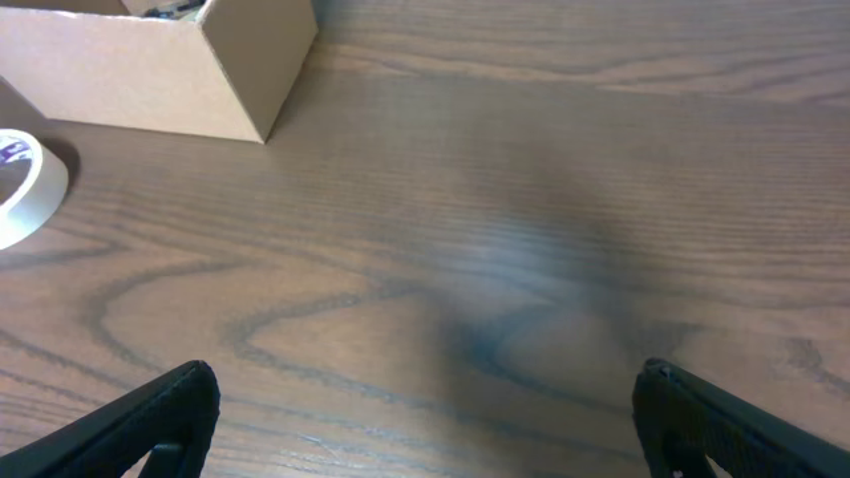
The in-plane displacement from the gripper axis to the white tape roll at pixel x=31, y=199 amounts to 262 millimetres left and 25 millimetres down.
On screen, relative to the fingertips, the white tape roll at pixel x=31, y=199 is higher.
